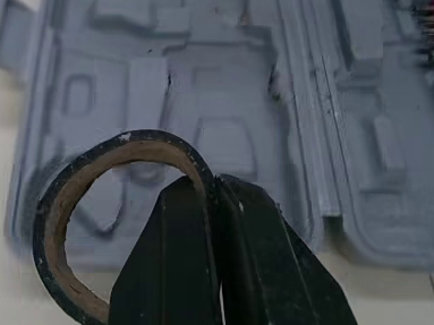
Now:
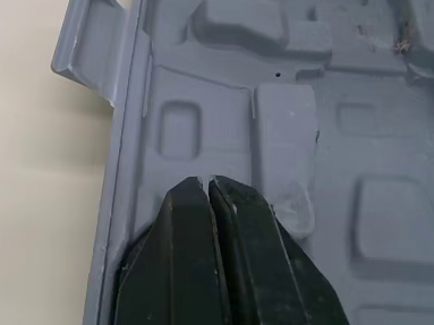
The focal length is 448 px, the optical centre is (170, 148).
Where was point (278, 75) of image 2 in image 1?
[150, 51]
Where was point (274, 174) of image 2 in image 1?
[135, 121]
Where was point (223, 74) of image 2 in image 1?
[111, 53]
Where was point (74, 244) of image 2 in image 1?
[8, 177]
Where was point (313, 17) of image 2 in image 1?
[183, 4]
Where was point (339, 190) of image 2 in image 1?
[186, 130]
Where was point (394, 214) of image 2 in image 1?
[221, 143]
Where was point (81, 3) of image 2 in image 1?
out of view
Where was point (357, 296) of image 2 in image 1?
hidden
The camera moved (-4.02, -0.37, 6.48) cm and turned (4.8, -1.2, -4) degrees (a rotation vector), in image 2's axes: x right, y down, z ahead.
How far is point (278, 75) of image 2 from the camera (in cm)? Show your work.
Match in image 1: (150, 51)
Lens distortion: small
Corrected for the turn = (150, 51) rotated by (-4.8, 1.2, 4) degrees = (165, 89)
Parallax in x = 165 - 278 = -113 px
Pixels from centre = 165 - 170 = -5 px
Depth = (focal length × move right - pixels from centre × move ahead) / parallax = (448 × (-4.02) - (-5) × 6.48) / (-113) = (-1800.96 - (-32.4)) / (-113) = -1768.56 / (-113) = 15.7 cm
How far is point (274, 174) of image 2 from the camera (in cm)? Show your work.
Match in image 1: (135, 121)
Lens distortion: small
Corrected for the turn = (135, 121) rotated by (-4.8, 1.2, 4) degrees = (145, 157)
Parallax in x = 145 - 274 = -129 px
Pixels from centre = 145 - 170 = -25 px
Depth = (focal length × move right - pixels from centre × move ahead) / parallax = (448 × (-4.02) - (-25) × 6.48) / (-129) = (-1800.96 - (-162)) / (-129) = -1638.96 / (-129) = 12.7 cm
